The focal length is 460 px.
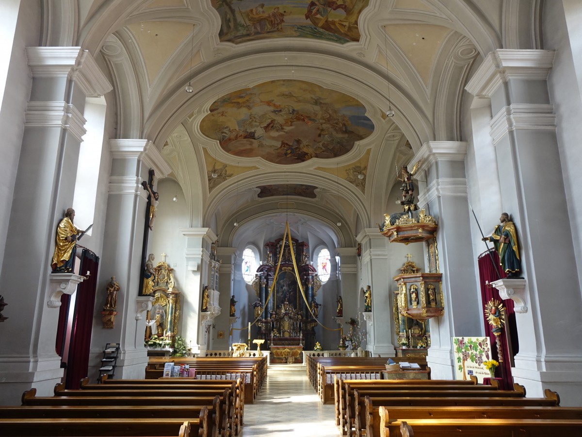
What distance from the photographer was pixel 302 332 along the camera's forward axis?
986 inches

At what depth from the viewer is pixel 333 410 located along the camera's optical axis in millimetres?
7832

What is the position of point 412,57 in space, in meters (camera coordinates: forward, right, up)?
(8.95, 2.38, 3.16)

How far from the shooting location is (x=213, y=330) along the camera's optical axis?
62.4 feet

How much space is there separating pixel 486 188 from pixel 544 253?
296 centimetres

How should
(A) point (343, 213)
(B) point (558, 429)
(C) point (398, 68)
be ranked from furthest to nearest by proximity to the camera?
(A) point (343, 213) > (C) point (398, 68) > (B) point (558, 429)

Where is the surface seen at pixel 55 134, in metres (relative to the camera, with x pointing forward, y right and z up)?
(5.84, -3.02, 1.08)

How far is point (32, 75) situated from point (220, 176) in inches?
389

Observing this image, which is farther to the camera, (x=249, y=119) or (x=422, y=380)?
(x=249, y=119)

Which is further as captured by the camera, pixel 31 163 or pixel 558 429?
pixel 31 163

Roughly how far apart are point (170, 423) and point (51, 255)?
131 inches

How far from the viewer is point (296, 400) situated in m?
9.12

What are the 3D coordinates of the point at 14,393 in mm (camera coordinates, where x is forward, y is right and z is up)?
(4980, -3019, -1911)

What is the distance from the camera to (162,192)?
51.8 feet

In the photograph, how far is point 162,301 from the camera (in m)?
14.5

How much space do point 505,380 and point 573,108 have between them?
4.05 m

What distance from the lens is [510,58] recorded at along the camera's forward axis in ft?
19.9

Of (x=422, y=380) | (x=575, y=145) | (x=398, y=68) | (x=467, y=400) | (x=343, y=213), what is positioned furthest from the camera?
(x=343, y=213)

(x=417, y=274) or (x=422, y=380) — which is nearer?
(x=422, y=380)

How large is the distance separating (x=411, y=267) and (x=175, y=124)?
8.75 meters

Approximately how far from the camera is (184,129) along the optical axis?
12977mm

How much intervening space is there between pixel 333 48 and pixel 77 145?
5.82 m

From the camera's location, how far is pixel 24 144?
19.0ft
